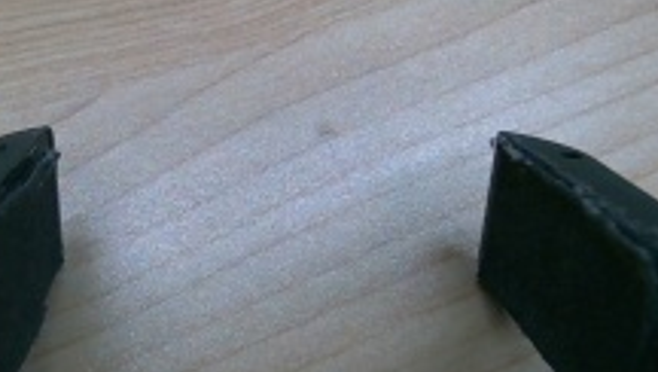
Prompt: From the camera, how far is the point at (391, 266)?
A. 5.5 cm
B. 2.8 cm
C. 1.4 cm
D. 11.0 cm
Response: D. 11.0 cm

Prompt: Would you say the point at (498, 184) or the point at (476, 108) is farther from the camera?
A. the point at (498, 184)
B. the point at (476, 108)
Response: B. the point at (476, 108)

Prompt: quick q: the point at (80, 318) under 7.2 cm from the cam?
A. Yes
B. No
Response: B. No

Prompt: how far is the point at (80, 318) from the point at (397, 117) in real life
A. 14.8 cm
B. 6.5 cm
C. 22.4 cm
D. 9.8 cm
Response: B. 6.5 cm

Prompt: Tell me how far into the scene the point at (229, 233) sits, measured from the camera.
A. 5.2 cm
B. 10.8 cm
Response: B. 10.8 cm

